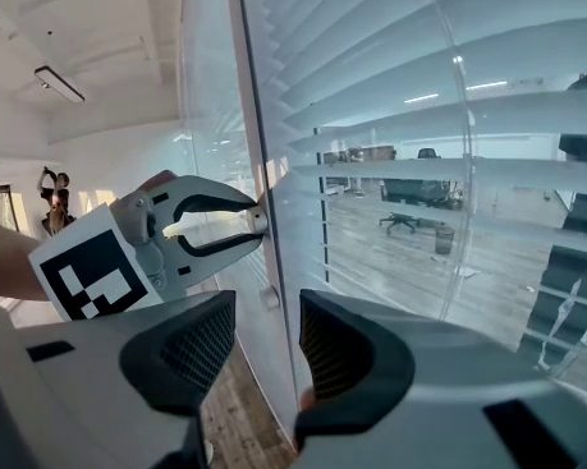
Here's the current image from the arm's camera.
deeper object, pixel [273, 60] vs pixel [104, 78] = Pixel [104, 78]
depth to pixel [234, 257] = 21.1 cm
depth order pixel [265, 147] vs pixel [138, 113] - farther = Pixel [138, 113]
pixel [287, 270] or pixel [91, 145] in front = Pixel [287, 270]
